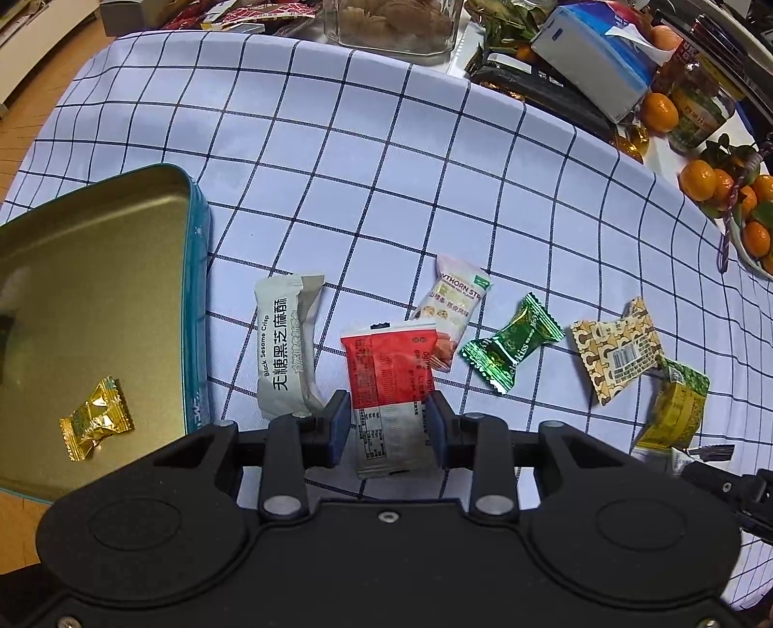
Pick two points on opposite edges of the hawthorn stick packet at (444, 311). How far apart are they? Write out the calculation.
True span: about 2.8 cm
Edge pixels: (421, 300), (468, 324)
Apparent span = sqrt((468 - 421)^2 + (324 - 300)^2) = 53 px
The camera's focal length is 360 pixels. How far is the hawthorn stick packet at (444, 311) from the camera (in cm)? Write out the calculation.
Distance from the camera = focal length * true span / apparent span = 360 * 2.8 / 53 = 19.0 cm
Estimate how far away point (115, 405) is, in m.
0.16
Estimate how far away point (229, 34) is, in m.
0.19
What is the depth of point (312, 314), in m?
0.19
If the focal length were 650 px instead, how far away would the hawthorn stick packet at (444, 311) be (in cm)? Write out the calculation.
Distance from the camera = focal length * true span / apparent span = 650 * 2.8 / 53 = 34.3 cm
